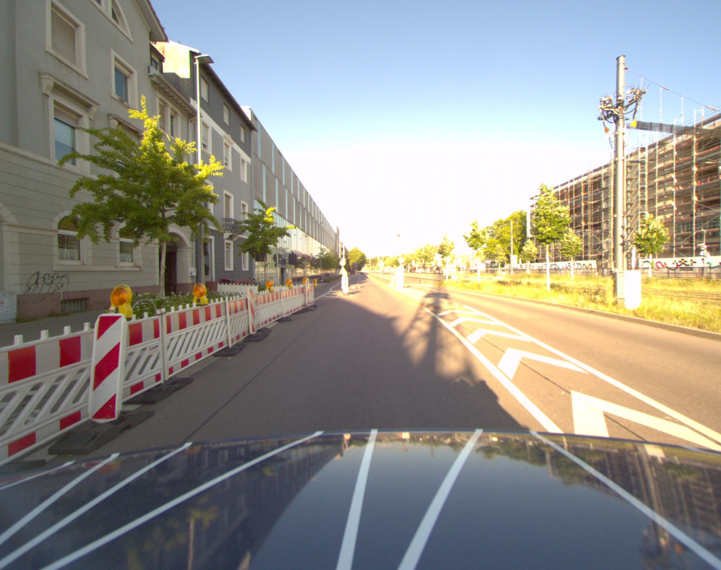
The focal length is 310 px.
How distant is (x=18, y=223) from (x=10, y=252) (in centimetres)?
91

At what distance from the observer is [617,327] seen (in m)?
7.91

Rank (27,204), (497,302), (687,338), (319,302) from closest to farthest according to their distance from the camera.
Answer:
1. (687,338)
2. (27,204)
3. (497,302)
4. (319,302)

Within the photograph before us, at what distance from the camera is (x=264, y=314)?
8.90 metres

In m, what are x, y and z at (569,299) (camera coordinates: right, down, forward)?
(8.45, 0.59, 12.12)

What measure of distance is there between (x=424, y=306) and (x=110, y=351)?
11184 millimetres

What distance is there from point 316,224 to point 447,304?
59.2 m

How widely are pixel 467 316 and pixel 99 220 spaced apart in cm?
1144

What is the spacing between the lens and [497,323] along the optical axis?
29.8 ft

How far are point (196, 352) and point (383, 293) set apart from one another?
775 inches

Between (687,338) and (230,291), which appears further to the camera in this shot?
(230,291)

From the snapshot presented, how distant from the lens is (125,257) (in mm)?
14264

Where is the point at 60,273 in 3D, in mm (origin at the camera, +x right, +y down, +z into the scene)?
(-10166, -403, 11041)

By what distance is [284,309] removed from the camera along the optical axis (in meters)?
10.7

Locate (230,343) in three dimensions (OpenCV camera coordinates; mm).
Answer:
(-2610, 1173, 6433)

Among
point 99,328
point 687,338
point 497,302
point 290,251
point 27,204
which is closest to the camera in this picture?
point 687,338

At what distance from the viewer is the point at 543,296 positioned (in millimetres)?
14708

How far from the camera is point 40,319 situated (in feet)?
34.3

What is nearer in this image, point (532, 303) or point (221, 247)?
point (532, 303)

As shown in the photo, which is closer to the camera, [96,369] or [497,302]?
[96,369]

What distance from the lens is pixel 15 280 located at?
31.9 ft

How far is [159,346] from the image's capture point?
4.29 metres

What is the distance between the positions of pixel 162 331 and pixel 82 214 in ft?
26.1
